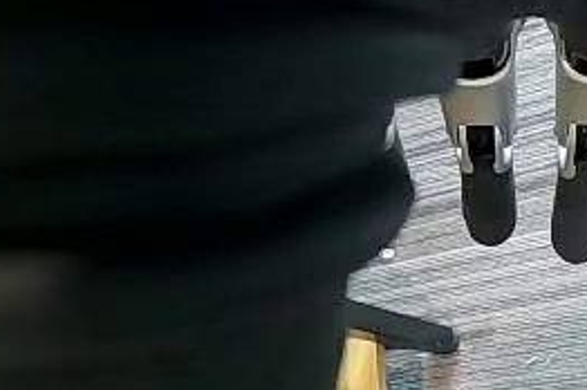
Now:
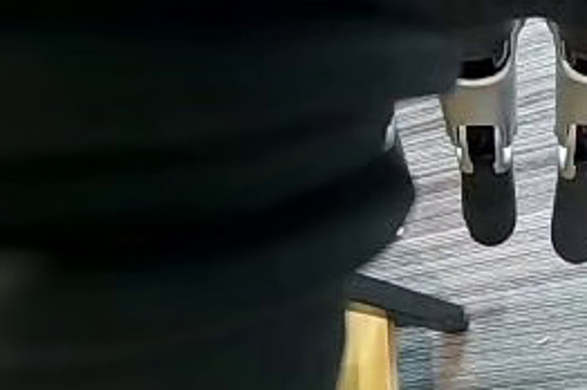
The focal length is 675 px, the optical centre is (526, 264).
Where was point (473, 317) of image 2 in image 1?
[463, 338]
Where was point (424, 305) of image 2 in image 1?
[414, 328]
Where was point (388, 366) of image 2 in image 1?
[378, 389]
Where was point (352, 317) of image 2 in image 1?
[341, 340]
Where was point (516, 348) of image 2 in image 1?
[505, 368]
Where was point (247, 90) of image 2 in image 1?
on the gripper
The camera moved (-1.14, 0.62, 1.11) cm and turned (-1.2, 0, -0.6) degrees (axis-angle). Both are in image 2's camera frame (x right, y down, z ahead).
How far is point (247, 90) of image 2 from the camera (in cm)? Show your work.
Same point in image 1: it moves with the camera, so can't triangulate
Depth by eye ≈ 4.1 cm
